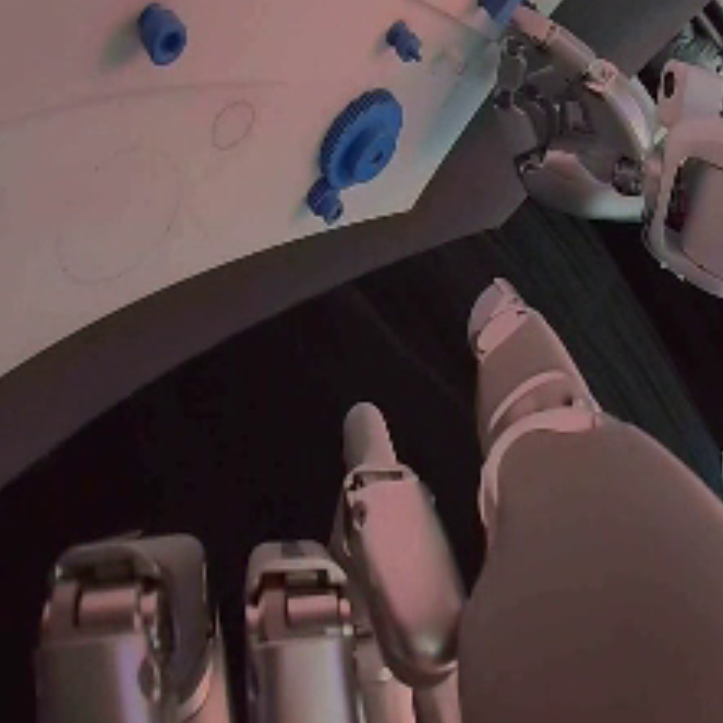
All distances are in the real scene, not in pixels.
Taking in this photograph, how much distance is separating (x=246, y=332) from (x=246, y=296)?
0.219 feet

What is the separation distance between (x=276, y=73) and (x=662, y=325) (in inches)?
109.43

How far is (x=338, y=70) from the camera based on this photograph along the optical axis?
234 mm

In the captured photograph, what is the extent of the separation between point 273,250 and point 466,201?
32.7 cm

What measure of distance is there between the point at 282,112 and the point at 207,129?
0.147 feet

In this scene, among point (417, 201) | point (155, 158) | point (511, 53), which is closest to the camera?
point (155, 158)

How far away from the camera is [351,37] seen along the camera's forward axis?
0.722 ft

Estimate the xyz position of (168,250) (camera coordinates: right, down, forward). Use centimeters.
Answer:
(-10.6, -5.1, 23.8)

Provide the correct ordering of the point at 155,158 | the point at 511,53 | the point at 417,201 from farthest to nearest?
the point at 417,201, the point at 511,53, the point at 155,158

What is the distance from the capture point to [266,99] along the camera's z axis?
8.48 inches

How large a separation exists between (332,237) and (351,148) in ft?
0.393

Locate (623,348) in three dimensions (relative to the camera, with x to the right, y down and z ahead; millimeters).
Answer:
(1321, -106, 2011)

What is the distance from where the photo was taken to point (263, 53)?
0.185 metres

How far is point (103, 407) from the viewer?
0.287 m

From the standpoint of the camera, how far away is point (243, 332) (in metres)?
0.407

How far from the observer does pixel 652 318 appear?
2319 mm

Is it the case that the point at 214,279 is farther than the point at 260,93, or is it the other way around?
the point at 214,279

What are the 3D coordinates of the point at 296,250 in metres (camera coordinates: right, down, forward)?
(-0.054, -0.072, 0.365)

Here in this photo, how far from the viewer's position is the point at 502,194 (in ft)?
2.204

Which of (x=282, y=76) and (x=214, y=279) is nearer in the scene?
(x=282, y=76)

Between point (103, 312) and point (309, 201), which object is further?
point (309, 201)

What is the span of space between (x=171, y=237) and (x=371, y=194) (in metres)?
0.187

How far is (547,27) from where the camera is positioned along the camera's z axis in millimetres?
248
